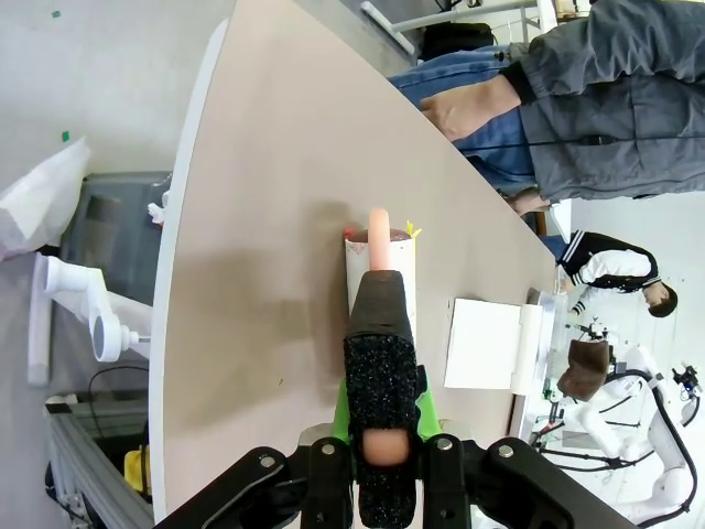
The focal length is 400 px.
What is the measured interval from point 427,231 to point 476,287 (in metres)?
0.165

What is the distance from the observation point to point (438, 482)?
0.085m

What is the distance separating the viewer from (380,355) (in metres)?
0.105

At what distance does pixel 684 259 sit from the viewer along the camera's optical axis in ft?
8.639

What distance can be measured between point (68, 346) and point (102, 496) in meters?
0.495

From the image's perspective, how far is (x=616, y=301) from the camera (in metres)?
2.962

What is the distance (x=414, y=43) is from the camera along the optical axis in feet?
6.827

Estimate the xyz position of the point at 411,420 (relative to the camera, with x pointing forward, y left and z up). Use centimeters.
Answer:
(10.4, -1.6, -4.1)

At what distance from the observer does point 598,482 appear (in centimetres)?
273.2

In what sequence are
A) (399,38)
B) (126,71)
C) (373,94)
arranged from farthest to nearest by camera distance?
(399,38), (126,71), (373,94)

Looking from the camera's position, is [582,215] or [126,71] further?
[582,215]

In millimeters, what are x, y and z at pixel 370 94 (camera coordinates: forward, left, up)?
(283, -14, 134)

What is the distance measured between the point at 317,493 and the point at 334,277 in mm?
187

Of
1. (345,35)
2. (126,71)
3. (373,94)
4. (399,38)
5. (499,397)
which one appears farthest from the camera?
(399,38)

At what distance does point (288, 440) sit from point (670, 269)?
375.0 cm

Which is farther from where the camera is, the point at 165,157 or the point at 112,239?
the point at 165,157

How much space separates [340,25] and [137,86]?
1.086 metres

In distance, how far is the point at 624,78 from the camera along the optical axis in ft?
1.517

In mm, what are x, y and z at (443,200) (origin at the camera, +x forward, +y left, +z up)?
(396, -93, 72)

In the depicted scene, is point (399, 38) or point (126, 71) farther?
point (399, 38)

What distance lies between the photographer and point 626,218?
9.664 feet

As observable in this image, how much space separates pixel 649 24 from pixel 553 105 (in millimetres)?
218

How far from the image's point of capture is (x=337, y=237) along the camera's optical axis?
10.40 inches
